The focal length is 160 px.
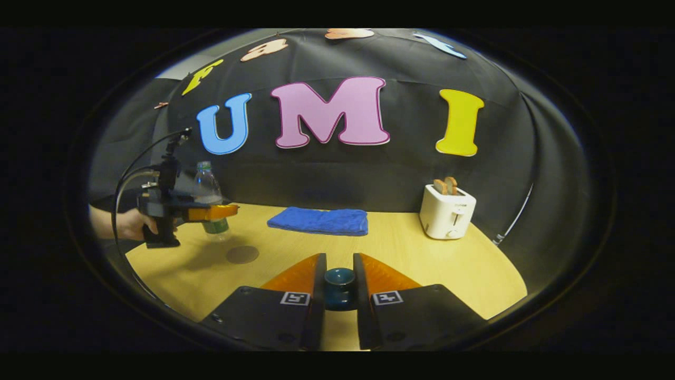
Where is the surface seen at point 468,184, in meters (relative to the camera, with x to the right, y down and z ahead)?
(0.529, -0.082, 0.468)

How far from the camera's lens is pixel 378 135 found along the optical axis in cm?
43.6

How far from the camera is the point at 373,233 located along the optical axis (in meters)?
0.494

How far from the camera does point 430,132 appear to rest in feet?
1.303

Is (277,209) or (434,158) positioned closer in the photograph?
(434,158)

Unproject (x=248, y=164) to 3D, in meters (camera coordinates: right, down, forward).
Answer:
(-0.376, -0.182, 0.572)

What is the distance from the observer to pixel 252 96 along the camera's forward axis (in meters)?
0.383

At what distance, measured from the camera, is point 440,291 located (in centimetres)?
6.0

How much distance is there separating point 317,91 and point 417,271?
0.632m

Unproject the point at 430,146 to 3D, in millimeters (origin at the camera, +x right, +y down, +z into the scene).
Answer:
(307, -209, 427)

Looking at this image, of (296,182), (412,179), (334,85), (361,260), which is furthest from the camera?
(296,182)

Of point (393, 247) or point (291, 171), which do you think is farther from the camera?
point (291, 171)

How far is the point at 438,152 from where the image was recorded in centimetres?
43.1

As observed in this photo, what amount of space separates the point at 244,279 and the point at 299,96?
23.96 inches

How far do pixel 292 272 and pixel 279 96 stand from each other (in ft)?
1.848

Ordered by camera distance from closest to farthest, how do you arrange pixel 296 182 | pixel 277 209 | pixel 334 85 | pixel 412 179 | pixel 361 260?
pixel 361 260
pixel 334 85
pixel 412 179
pixel 296 182
pixel 277 209

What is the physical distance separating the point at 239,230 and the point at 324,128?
0.508 m

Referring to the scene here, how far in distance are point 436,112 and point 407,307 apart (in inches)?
22.34

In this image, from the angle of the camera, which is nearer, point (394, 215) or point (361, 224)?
point (361, 224)

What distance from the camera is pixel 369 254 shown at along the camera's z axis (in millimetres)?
394

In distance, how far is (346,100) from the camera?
37.9 centimetres

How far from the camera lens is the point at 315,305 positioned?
6.5 centimetres

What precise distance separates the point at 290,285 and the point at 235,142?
0.663 meters
